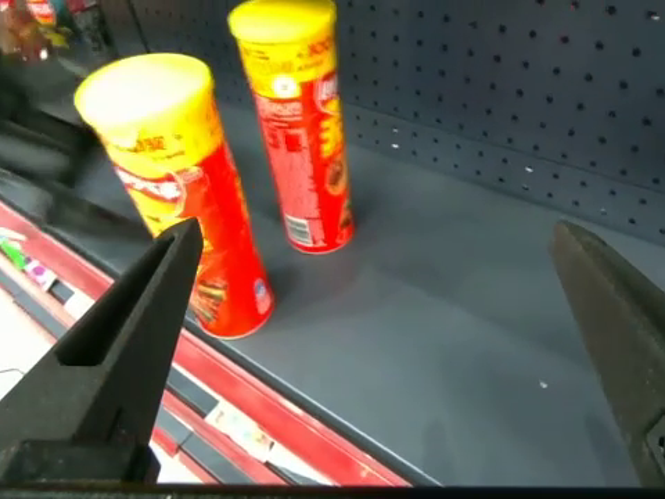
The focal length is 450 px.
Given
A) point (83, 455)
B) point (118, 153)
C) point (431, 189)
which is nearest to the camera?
point (83, 455)

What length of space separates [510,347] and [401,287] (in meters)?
0.100

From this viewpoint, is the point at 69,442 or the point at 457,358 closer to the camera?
the point at 69,442

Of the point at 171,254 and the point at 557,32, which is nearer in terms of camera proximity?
the point at 171,254

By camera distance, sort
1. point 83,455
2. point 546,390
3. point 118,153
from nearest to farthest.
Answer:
point 83,455 < point 118,153 < point 546,390

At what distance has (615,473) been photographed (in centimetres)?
27.8

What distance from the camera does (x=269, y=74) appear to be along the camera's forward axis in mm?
297

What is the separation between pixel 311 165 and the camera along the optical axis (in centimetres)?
35.5

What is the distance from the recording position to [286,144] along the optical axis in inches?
13.42

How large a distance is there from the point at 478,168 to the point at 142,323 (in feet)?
1.428

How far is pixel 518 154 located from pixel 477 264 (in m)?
0.118

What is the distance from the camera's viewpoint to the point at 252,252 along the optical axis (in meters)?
0.330

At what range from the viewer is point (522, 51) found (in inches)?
14.64

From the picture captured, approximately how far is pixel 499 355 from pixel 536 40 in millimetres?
250

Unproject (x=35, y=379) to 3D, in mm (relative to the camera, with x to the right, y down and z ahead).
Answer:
(-48, 21, 74)

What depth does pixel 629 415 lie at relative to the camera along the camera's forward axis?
8.8 centimetres

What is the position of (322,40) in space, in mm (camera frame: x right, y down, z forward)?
(-7, -132, 288)

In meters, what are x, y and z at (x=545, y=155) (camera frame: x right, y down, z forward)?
(0.197, -0.086, 0.418)

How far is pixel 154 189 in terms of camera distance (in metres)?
0.249

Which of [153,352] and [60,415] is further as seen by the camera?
[153,352]

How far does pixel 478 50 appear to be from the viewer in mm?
392

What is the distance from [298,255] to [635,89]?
1.001ft

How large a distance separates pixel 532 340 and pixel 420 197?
187 mm
